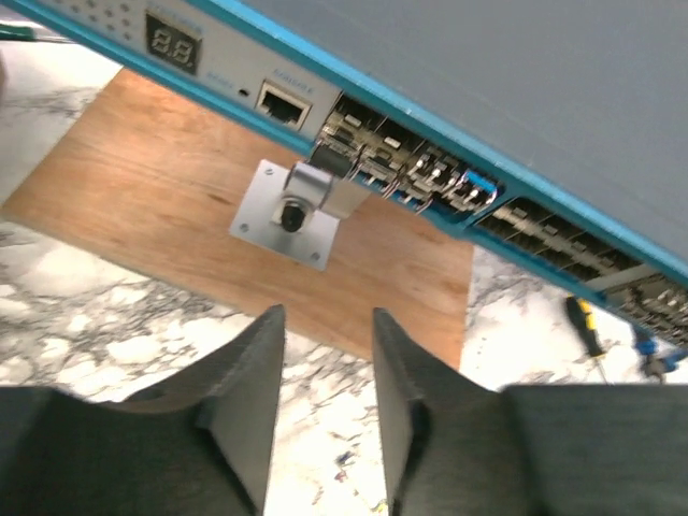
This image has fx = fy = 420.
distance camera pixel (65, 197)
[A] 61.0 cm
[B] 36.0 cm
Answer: [B]
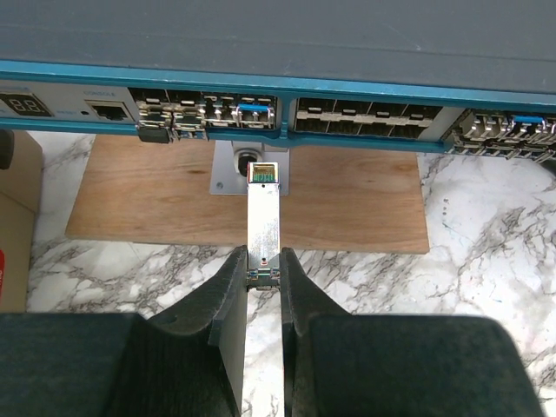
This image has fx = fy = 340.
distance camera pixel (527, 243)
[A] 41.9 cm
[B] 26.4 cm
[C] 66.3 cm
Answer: [A]
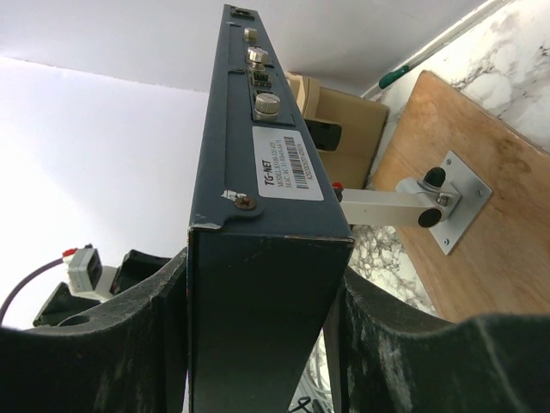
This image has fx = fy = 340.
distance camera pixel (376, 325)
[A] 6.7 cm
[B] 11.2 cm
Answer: [A]
